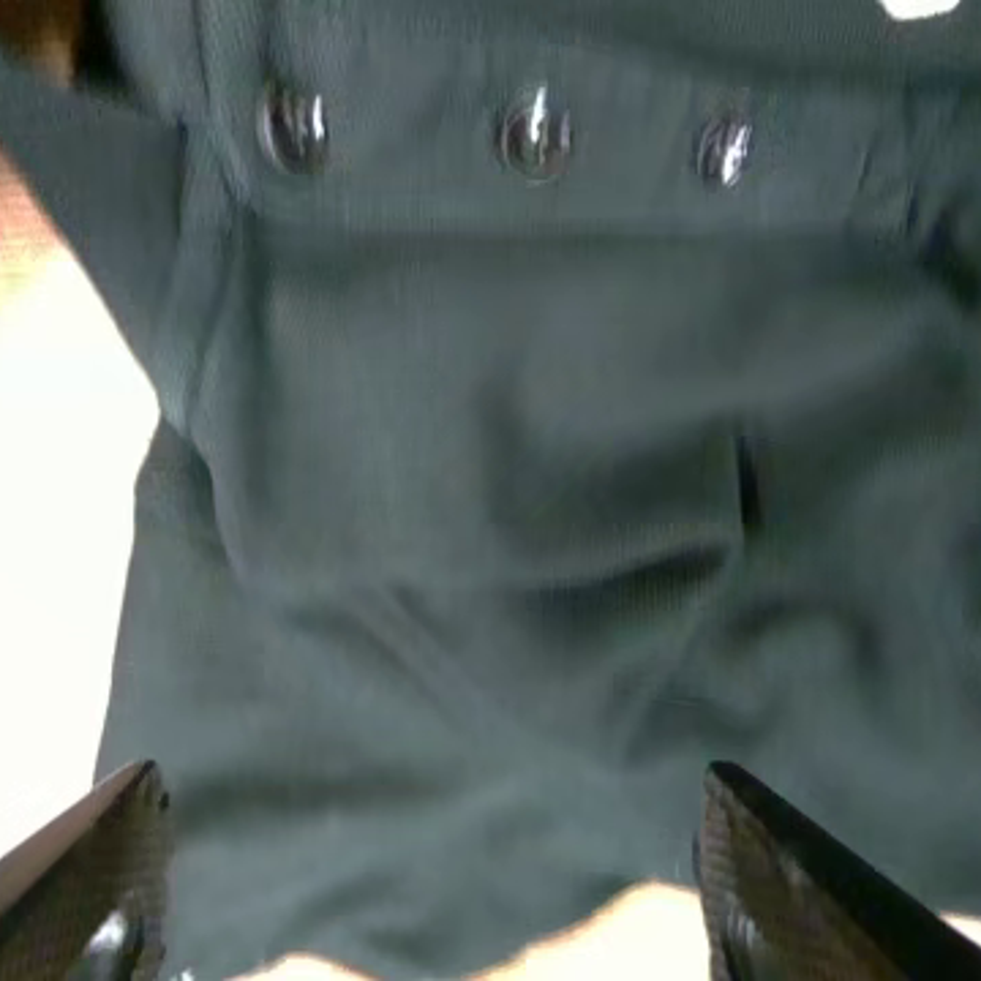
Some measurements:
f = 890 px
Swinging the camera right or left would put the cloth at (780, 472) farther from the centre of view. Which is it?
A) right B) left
B
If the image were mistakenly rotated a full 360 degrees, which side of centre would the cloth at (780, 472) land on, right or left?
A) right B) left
A
